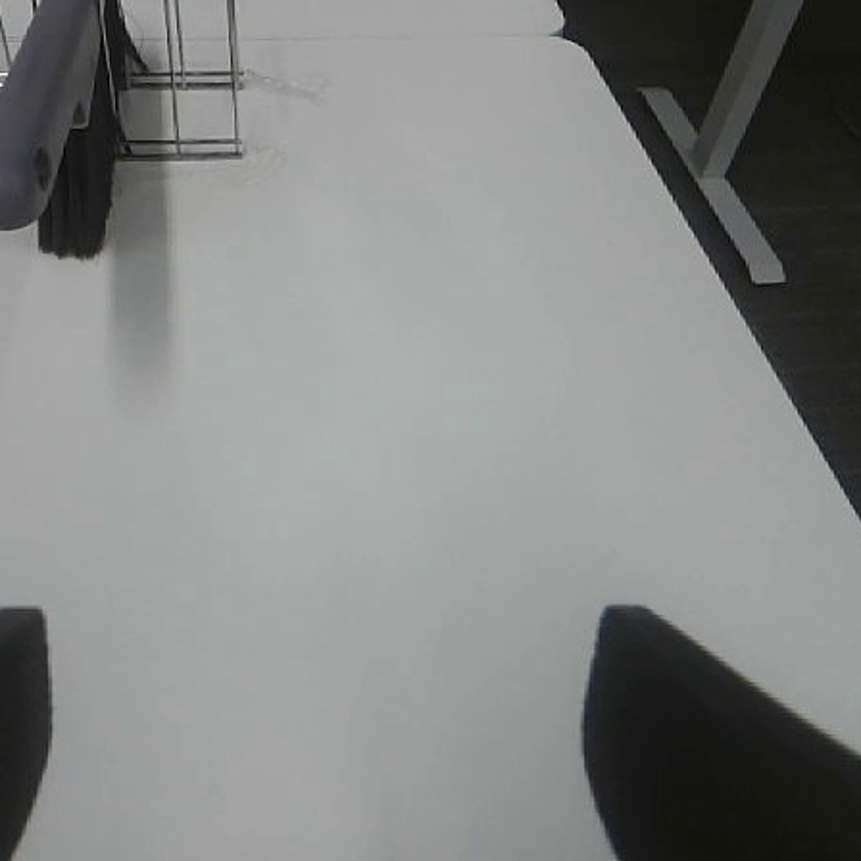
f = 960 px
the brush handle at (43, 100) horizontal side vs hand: left
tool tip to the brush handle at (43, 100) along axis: 313 mm
